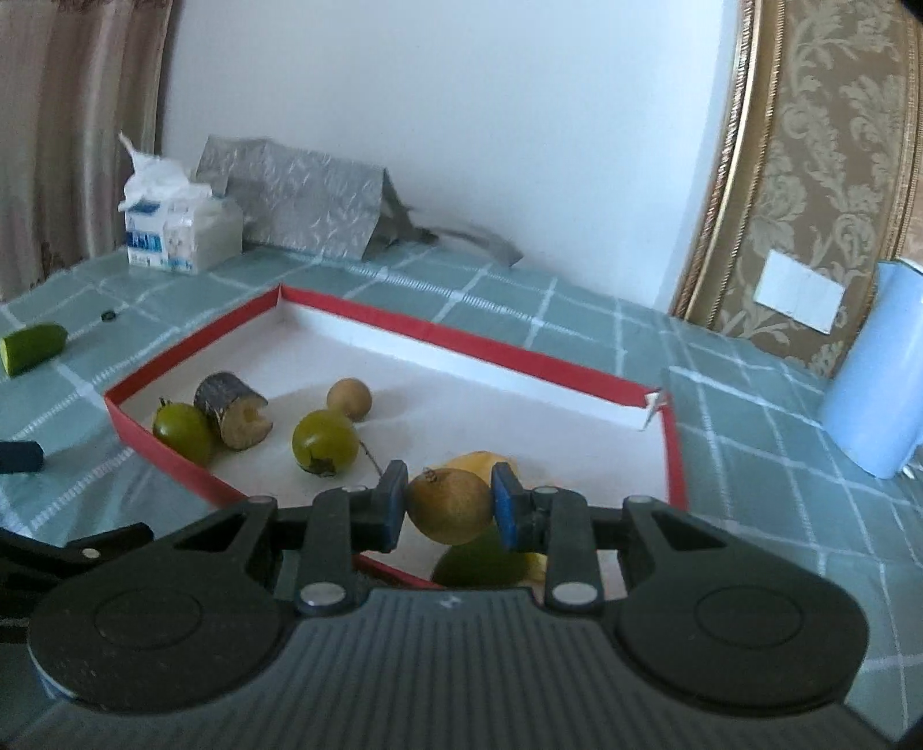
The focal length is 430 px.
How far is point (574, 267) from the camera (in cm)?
73.8
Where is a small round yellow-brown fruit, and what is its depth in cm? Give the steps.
Position in the image: (351, 397)
Edge pixels: (331, 387), (370, 408)
Span in pixels = sqrt((370 - 331)^2 + (408 - 387)^2) = 44 px
Real span ≈ 2.7 cm
Distance = focal length * real span / span in pixels = 430 * 2.7 / 44 = 26.4 cm
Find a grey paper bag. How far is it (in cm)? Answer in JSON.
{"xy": [312, 201], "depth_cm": 49.0}
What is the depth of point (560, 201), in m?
0.694
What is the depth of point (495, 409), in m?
0.299
